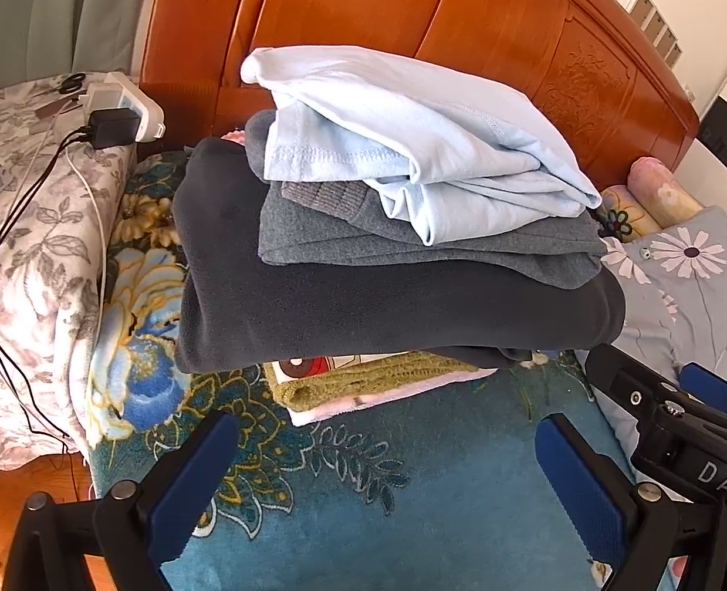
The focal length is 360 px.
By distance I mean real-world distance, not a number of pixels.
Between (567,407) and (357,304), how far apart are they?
1.393ft

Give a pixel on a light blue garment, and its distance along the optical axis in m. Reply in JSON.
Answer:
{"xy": [425, 147], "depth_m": 0.153}

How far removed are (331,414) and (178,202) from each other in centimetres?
23.0

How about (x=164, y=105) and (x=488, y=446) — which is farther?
(x=164, y=105)

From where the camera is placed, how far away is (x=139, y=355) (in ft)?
0.972

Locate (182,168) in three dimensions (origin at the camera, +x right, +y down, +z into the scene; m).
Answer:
(-0.273, -0.190, 0.468)

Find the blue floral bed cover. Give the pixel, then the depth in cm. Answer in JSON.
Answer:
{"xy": [436, 528], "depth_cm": 29.2}

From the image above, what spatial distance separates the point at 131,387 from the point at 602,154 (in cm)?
117.9

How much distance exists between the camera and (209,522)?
0.233m

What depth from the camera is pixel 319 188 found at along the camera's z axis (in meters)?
0.170

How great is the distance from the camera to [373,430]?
0.344 metres

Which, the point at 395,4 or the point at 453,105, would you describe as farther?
the point at 395,4

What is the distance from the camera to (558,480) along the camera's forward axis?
8.7 cm

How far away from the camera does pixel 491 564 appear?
0.276 meters

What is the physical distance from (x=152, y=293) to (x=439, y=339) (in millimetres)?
298

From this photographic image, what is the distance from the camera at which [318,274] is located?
7.79 inches

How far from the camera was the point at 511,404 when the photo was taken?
42.6 cm

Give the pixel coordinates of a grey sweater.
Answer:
(444, 252)

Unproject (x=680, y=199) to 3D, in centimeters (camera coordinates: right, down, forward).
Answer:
(93.9, -29.8, 73.2)

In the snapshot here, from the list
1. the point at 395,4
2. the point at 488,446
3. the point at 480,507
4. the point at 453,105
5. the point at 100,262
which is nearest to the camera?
the point at 453,105
